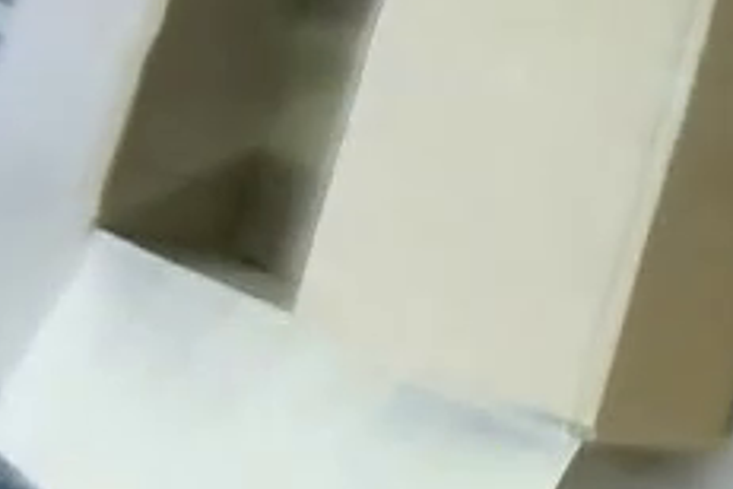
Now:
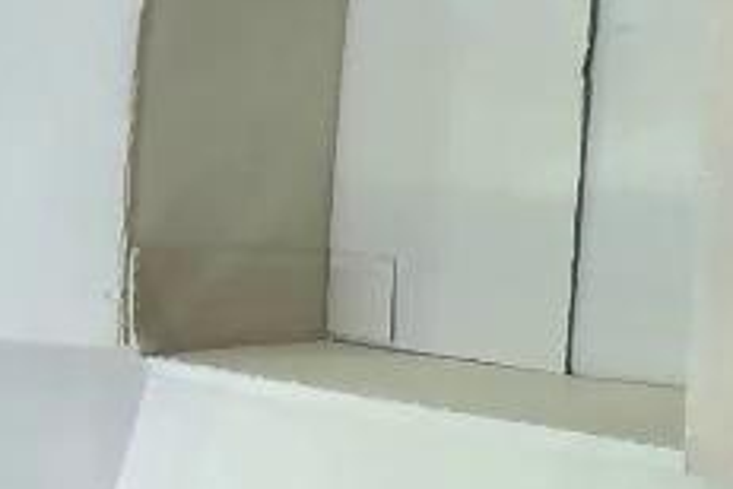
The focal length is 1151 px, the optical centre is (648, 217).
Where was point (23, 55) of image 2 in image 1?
[68, 20]
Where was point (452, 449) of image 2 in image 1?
[233, 313]
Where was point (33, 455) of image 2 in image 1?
[35, 304]
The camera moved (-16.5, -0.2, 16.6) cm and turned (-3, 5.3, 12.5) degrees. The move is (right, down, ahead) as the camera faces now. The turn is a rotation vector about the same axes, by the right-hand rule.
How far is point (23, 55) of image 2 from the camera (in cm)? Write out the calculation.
Same point in image 1: (68, 20)
Lens distortion: too large to triangulate
Depth: about 37.0 cm
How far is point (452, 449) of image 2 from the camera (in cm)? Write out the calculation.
Same point in image 1: (233, 313)
Lens distortion: too large to triangulate
Depth: about 30.8 cm
